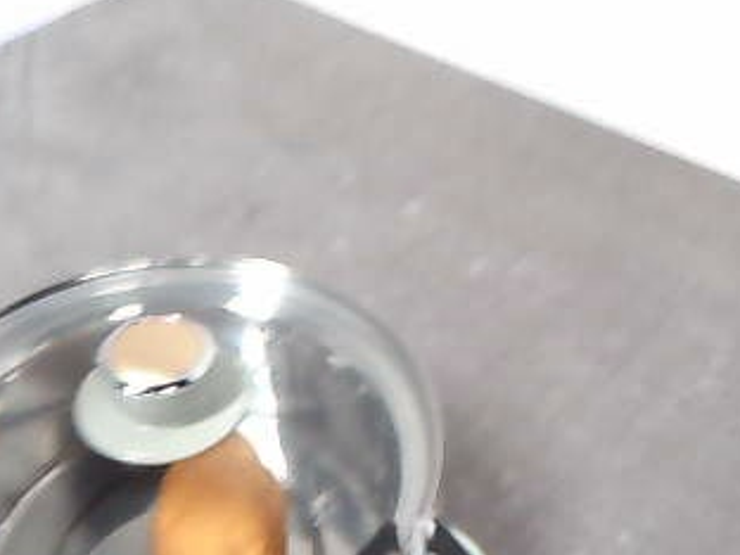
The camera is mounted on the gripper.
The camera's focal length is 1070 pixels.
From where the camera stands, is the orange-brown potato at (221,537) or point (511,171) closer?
the orange-brown potato at (221,537)
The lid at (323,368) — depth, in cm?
roughly 53.1cm
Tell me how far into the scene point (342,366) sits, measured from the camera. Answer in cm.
roughly 52.3cm
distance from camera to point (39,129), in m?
roughly 0.891m
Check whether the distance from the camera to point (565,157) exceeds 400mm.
yep
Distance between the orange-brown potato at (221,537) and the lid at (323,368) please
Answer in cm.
roughly 10.4cm
